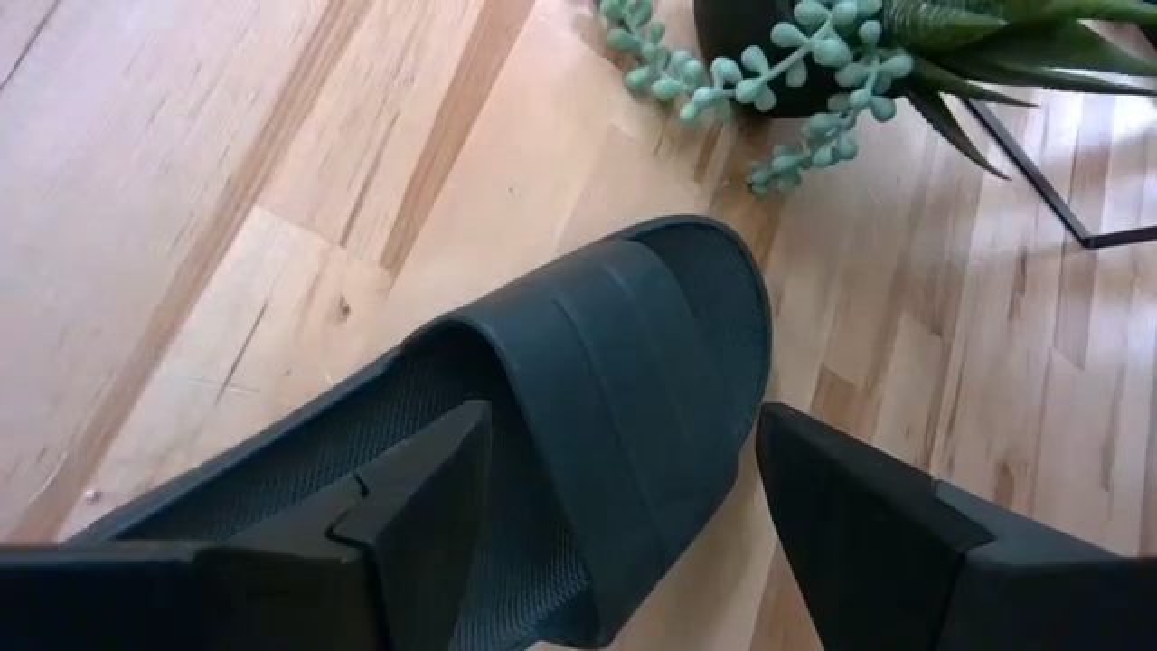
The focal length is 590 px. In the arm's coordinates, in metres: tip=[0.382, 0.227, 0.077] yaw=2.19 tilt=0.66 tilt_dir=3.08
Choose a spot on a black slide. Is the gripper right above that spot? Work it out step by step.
Black slide: pixel (597, 391)
Where the gripper would land: (553, 428)
Error right in the image: about 0.013 m
Error up in the image: about 0.010 m
Image right, in the arm's axes = (cos(yaw), sin(yaw)) = (cos(2.19), sin(2.19)) = (-0.580, 0.814)
Image up, in the arm's axes = (-sin(yaw), cos(yaw)) = (-0.814, -0.580)
Move = error right * image right + error up * image up = 0.013 * (-0.580, 0.814) + 0.010 * (-0.814, -0.580) = (-0.016, 0.005) m
Goal = tip + move = (0.382, 0.227) + (-0.016, 0.005) = (0.366, 0.232) m
Distance to move = sqrt((-0.016)^2 + 0.005^2) = 0.017 m
Lined up (within 0.02 m)? 0.017 < 0.02, so yes
